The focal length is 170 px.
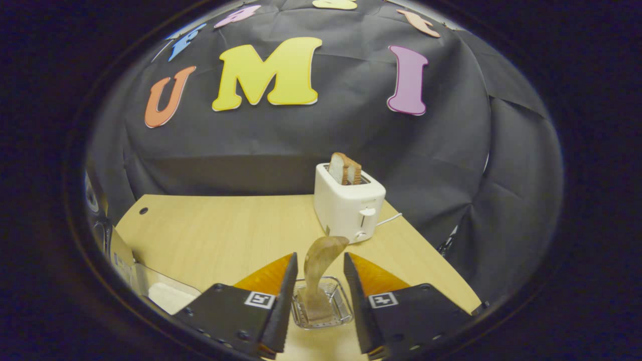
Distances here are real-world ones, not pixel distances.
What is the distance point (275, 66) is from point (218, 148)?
0.361 metres

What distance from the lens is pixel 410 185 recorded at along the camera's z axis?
23.44 inches

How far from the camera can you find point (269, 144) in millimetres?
479

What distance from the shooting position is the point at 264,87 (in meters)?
0.390

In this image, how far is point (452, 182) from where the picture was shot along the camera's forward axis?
528 millimetres

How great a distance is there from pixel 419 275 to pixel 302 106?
0.619 metres

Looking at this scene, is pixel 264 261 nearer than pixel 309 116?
Yes

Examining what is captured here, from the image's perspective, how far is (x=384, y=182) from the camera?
2.005ft

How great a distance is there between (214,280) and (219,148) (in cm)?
46.2

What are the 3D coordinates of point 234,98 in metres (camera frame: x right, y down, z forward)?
(-0.286, -0.316, 0.395)

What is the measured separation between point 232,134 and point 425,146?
0.691m

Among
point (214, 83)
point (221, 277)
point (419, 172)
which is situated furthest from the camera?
point (419, 172)

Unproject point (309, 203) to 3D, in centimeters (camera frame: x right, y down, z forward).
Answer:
(-4.5, 7.7, 56.8)

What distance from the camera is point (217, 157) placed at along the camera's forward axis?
0.475 metres

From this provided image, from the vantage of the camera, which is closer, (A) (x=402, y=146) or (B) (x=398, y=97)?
(B) (x=398, y=97)

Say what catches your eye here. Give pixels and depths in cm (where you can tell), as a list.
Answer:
- toaster (348, 204): 31.9 cm
- wooden spoon (319, 273)
- chopstick holder (321, 305)

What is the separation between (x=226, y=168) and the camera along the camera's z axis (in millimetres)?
503

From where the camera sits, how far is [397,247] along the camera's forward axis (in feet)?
1.242
